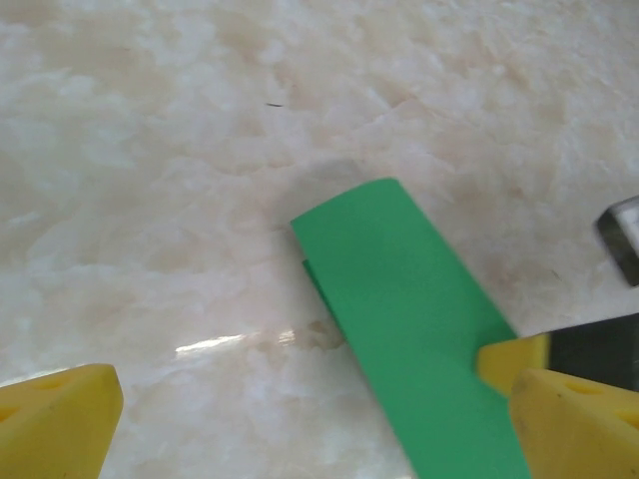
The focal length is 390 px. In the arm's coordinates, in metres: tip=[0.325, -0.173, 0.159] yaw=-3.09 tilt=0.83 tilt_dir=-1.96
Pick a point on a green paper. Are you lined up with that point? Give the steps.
Green paper: pixel (420, 348)
Going straight down, the gripper lands at: (204, 367)
Gap right in the image: about 0.098 m
Gap up in the image: about 0.010 m
Image right, in the arm's axes = (cos(yaw), sin(yaw)) = (cos(-3.09), sin(-3.09)) = (-0.999, -0.052)
Image up, in the arm's axes = (-sin(yaw), cos(yaw)) = (0.052, -0.999)
Move = gap right * image right + gap up * image up = 0.098 * (-0.999, -0.052) + 0.010 * (0.052, -0.999) = (-0.097, -0.015) m
New position = tip + move = (0.325, -0.173) + (-0.097, -0.015) = (0.228, -0.188) m
Distance to move = sqrt((-0.097)^2 + (-0.015)^2) = 0.098 m
Lined up (within 0.02 m)? 0.098 >= 0.02, so no
